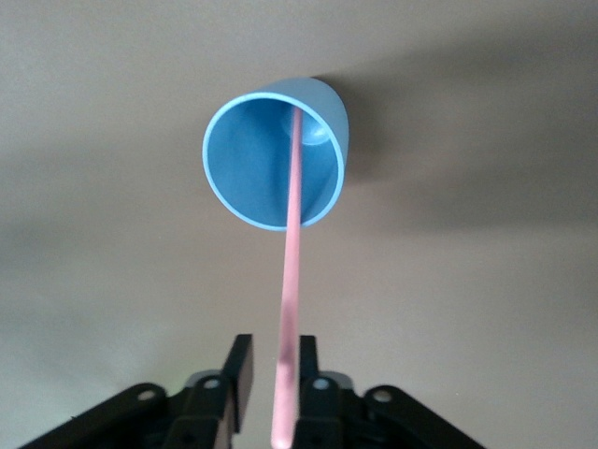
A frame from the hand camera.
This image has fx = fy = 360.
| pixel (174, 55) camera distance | 27 centimetres. |
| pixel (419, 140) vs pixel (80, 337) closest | Pixel (419, 140). |
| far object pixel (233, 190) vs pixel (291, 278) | Pixel (233, 190). |
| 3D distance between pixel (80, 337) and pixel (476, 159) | 55 centimetres. |
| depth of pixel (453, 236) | 30 centimetres. |
